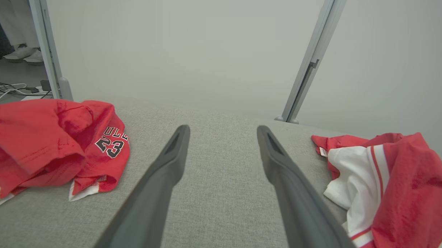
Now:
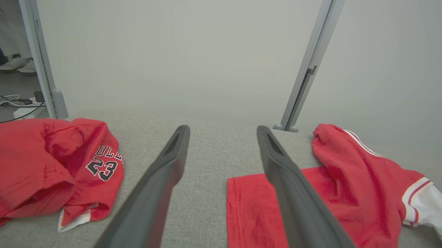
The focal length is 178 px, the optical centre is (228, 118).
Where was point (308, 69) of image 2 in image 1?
[311, 62]
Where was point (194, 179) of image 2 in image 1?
[196, 160]
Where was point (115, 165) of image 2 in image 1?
[121, 144]
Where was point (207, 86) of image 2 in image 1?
[210, 77]
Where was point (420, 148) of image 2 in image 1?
hidden
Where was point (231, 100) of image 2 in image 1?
[233, 92]
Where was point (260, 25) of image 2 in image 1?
[263, 17]
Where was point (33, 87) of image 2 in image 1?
[40, 76]
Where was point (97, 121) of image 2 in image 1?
[105, 103]
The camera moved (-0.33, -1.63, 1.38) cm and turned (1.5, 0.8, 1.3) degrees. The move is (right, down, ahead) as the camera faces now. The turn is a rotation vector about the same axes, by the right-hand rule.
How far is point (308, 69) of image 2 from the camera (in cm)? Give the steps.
Same point in image 1: (311, 62)
Lens distortion: small
Without the rotation = (311, 62) rotated by (-1.5, -0.8, -1.3) degrees = (306, 66)
Disparity in y = 66 - 69 = -3 px, too small to triangulate
Depth ~ 66.5 cm
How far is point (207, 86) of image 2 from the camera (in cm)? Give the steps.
Same point in image 1: (210, 77)
Lens distortion: small
Without the rotation = (210, 77) rotated by (-1.5, -0.8, -1.3) degrees = (207, 82)
Disparity in y = 82 - 86 = -4 px, too small to triangulate
Depth ~ 69.5 cm
